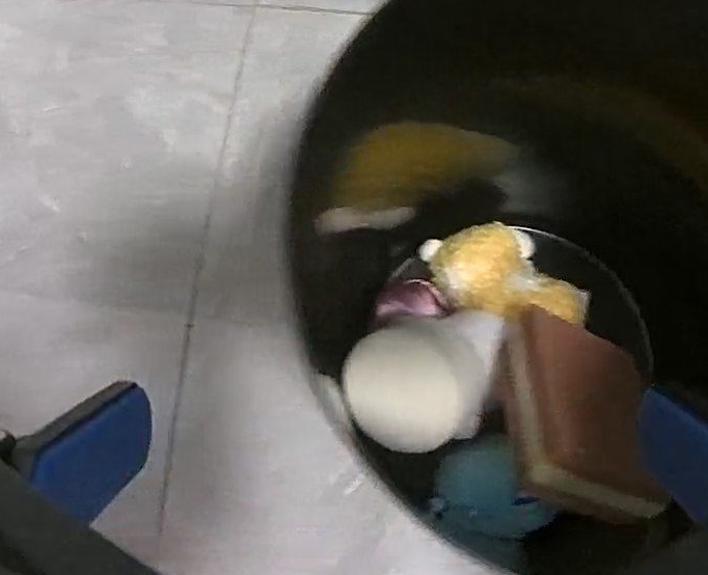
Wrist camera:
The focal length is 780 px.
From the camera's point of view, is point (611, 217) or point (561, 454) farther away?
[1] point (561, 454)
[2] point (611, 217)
[2] point (611, 217)
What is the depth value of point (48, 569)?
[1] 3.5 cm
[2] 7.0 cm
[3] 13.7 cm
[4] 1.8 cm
[2] 7.0 cm
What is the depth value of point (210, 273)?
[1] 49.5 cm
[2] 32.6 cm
[1] 49.5 cm
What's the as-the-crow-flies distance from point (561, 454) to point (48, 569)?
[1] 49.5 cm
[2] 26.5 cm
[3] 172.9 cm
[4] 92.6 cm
[2] 26.5 cm
